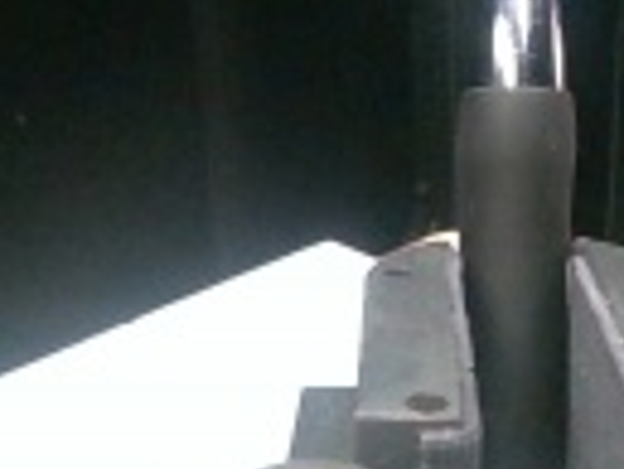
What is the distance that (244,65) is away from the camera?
120.7 cm

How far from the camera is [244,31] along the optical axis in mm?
1197

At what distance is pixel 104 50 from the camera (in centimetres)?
108.4

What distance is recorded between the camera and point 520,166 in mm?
103

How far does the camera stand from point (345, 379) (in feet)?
1.450

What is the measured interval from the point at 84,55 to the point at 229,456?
748 mm

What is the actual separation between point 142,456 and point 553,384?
318 mm

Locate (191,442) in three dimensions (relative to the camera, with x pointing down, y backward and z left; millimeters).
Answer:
(80, -406, 46)

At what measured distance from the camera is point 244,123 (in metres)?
1.220

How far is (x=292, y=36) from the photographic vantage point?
1247mm

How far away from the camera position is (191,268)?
3.938 ft

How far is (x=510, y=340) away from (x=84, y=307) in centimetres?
104.7

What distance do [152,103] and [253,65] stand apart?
5.55 inches

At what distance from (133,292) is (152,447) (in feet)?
2.491

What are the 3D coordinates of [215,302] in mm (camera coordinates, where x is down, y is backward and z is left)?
(33, -514, 46)

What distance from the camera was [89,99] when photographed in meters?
1.080

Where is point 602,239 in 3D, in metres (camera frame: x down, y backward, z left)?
(0.007, -1.547, -0.437)
